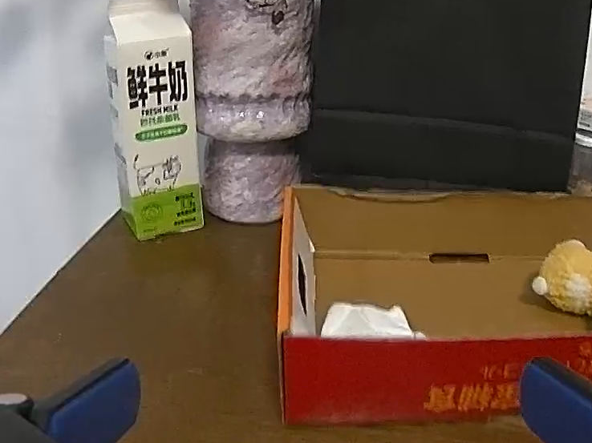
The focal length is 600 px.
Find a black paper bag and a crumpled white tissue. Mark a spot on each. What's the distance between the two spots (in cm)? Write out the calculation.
Black paper bag: at (451, 54), depth: about 52.7 cm
Crumpled white tissue: at (366, 320), depth: about 44.6 cm
Offset across the image: about 24.0 cm
Depth offset = 52.7 - 44.6 = 8.1 cm
Straight-line distance = sqrt(offset across the image^2 + depth offset^2) = sqrt(24.0^2 + 8.1^2) = 25.3 cm
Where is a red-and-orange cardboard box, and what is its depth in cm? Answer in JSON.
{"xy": [503, 387], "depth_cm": 34.4}
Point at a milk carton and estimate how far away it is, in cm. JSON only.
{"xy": [156, 118], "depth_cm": 53.5}
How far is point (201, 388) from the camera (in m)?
0.38
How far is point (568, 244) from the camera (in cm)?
47.7
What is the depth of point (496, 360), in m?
0.33
